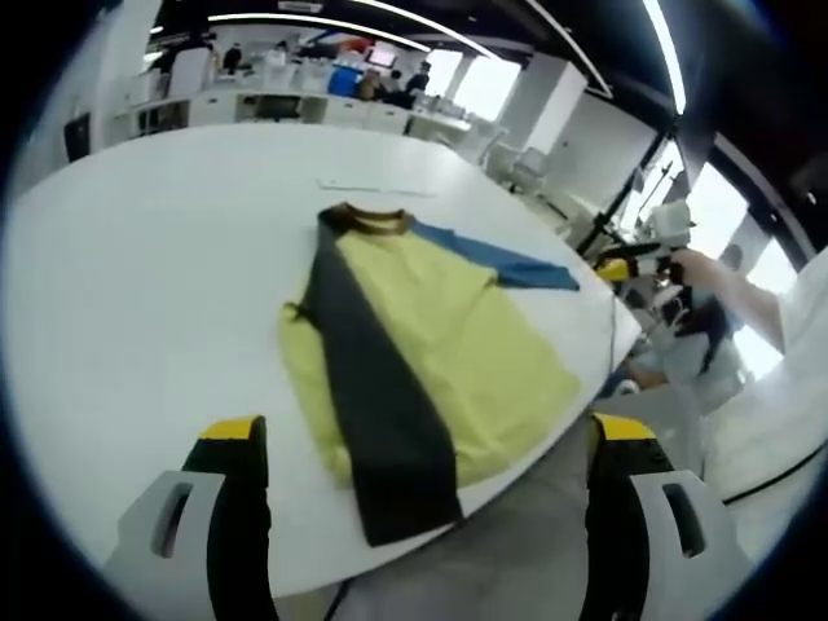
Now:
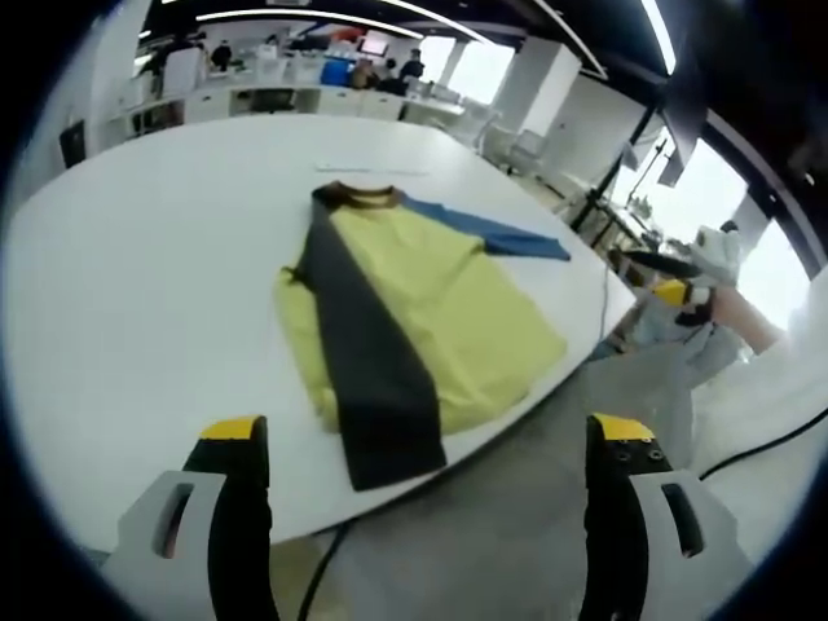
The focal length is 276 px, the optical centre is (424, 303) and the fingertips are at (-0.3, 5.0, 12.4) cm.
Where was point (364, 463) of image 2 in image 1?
[380, 520]
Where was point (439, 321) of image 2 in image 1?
[452, 363]
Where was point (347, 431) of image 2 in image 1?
[361, 489]
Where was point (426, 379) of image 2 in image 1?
[442, 433]
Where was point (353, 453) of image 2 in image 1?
[368, 511]
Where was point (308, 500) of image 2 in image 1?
[321, 555]
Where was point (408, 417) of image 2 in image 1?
[424, 474]
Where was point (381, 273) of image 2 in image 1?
[391, 310]
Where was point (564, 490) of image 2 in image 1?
[574, 528]
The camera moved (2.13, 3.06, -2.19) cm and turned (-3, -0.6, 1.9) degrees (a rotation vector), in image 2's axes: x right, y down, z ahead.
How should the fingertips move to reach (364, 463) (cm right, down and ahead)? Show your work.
In image 1: (380, 520)
Lens distortion: too large to triangulate
Depth by eye ≈ 19.4 cm
Right of the camera ≈ -4.9 cm
Down from the camera ≈ 13.1 cm
From the fingertips = (right, down, depth) − fingertips = (-4.9, 13.1, 19.4) − (-0.3, 5.0, 12.4) = (-4.6, 8.1, 7.0) cm
Between the fingers? no
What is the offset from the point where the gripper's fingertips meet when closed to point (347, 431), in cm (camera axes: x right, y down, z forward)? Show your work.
In image 1: (361, 489)
Lens distortion: too large to triangulate
Depth by eye ≈ 20.0 cm
Right of the camera ≈ -6.3 cm
Down from the camera ≈ 10.4 cm
From the fingertips = (right, down, depth) − fingertips = (-6.3, 10.4, 20.0) − (-0.3, 5.0, 12.4) = (-6.0, 5.4, 7.6) cm
Between the fingers? no
